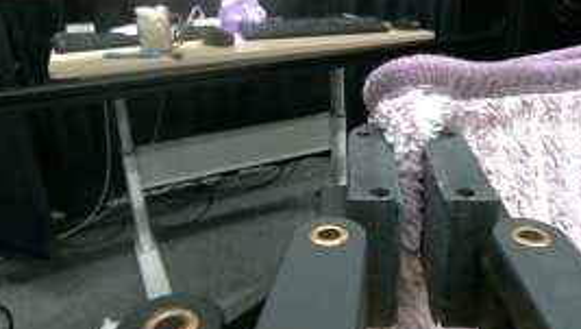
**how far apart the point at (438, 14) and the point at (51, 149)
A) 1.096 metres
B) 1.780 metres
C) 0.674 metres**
B

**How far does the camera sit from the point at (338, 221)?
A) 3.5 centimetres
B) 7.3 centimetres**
B

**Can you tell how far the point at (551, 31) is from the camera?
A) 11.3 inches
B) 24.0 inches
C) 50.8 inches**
C

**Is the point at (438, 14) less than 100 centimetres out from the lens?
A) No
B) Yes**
A

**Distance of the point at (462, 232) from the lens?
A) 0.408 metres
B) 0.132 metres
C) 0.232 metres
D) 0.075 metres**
D

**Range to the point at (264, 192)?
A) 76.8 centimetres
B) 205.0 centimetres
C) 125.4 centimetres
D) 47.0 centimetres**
B

